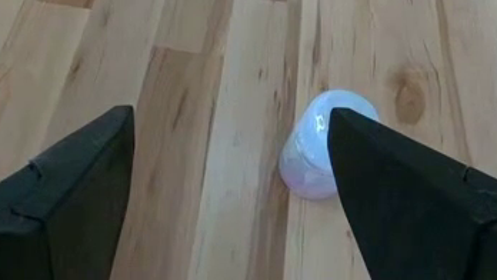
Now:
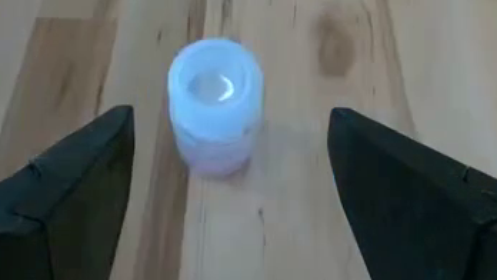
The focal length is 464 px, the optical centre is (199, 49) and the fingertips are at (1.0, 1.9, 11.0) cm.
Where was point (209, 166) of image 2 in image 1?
[308, 189]
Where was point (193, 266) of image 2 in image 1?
[294, 276]
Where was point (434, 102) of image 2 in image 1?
[493, 153]
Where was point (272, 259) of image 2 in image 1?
[360, 273]
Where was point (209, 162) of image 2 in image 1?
[308, 185]
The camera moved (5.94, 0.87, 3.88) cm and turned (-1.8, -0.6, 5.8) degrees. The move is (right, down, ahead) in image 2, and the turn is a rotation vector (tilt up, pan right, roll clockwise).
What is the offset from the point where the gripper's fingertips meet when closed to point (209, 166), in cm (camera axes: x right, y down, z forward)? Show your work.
Same point in image 1: (308, 189)
Lens distortion: small
Without the rotation = (308, 189) rotated by (1.8, 0.6, -5.8) degrees = (325, 162)
Shift in x = 325 - 209 = 116 px
Pixels from centre = 325 - 199 = 126 px
Depth = (focal length * move right - pixels from centre * move ahead) / shift = (464 * 5.94 - 126 * 3.88) / 116 = (2756.16 - 488.88) / 116 = 2267.28 / 116 = 19.5 cm
Right of the camera = (x - centre x) * depth / focal length = (209 - 199) * 19.5 / 464 = 0.4 cm
Down from the camera = (y - centre y) * depth / focal length = (166 - 49) * 19.5 / 464 = 4.9 cm
From the fingertips = (right, down, depth) - fingertips = (0.4, 4.9, 19.5) - (1.0, 1.9, 11.0) = (-0.6, 3.0, 8.5) cm
Between the fingers? no
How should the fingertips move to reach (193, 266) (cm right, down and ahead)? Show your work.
Same point in image 1: (294, 276)
Lens distortion: small
Without the rotation = (294, 276) rotated by (1.8, 0.6, -5.8) degrees = (319, 248)
Shift in x = 319 - 193 = 126 px
Pixels from centre = 319 - 199 = 120 px
Depth = (focal length * move right - pixels from centre * move ahead) / shift = (464 * 5.94 - 120 * 3.88) / 126 = (2756.16 - 465.6) / 126 = 2290.56 / 126 = 18.2 cm
Right of the camera = (x - centre x) * depth / focal length = (193 - 199) * 18.2 / 464 = -0.2 cm
Down from the camera = (y - centre y) * depth / focal length = (266 - 49) * 18.2 / 464 = 8.5 cm
From the fingertips = (right, down, depth) - fingertips = (-0.2, 8.5, 18.2) - (1.0, 1.9, 11.0) = (-1.2, 6.6, 7.2) cm
Between the fingers? no
